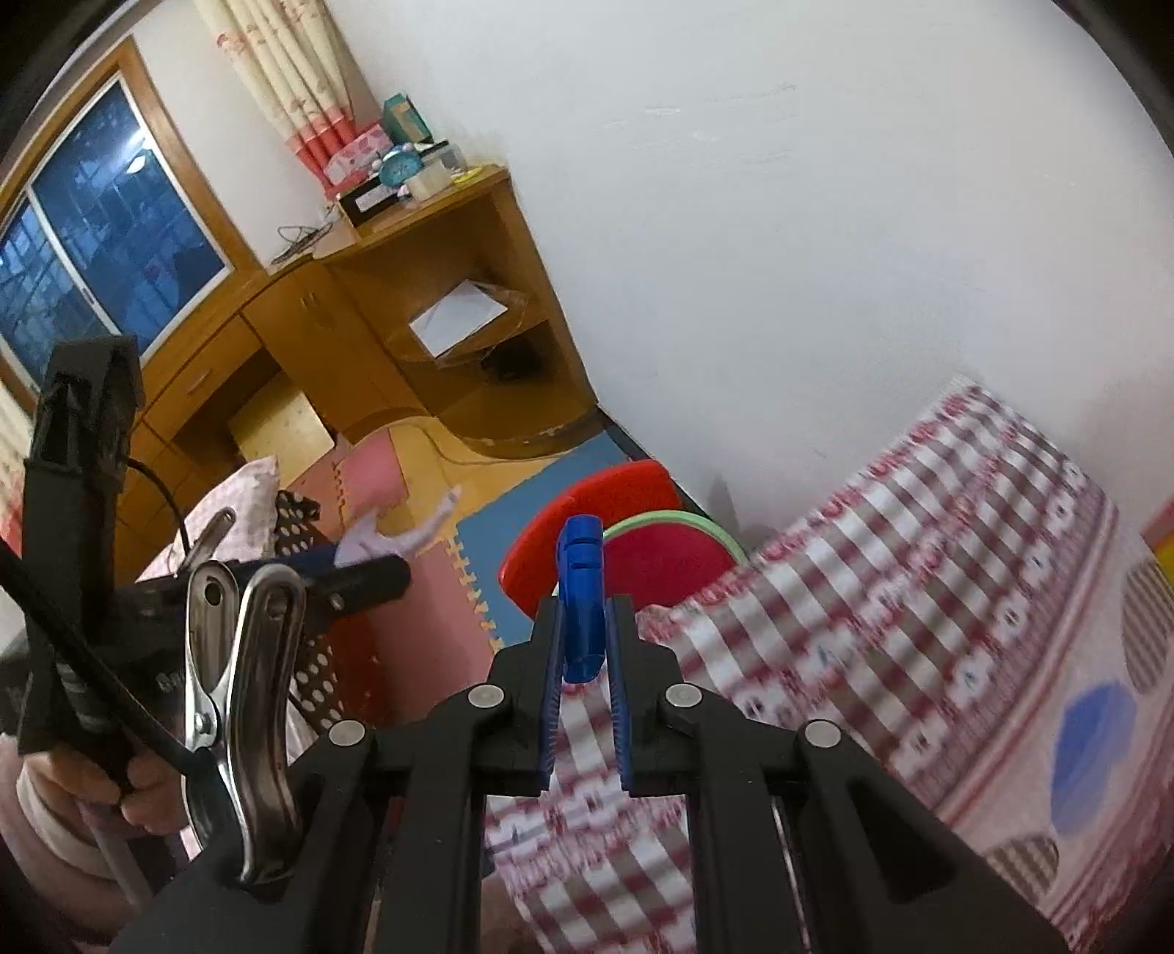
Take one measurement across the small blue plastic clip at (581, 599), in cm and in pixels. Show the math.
Physical span ≈ 4.9 cm
Endpoints: (579, 514), (584, 683)
Apparent span = √((584 − 579)² + (683 − 514)²) = 169 px
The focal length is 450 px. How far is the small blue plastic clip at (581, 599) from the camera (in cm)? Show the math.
Depth = focal length × physical span ÷ apparent span = 450 × 4.9 ÷ 169 = 13.0 cm
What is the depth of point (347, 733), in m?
0.063
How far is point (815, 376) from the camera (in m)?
0.388
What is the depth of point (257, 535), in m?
0.778
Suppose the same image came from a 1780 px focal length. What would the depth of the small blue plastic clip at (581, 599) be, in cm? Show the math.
Depth = focal length × physical span ÷ apparent span = 1780 × 4.9 ÷ 169 = 51.6 cm
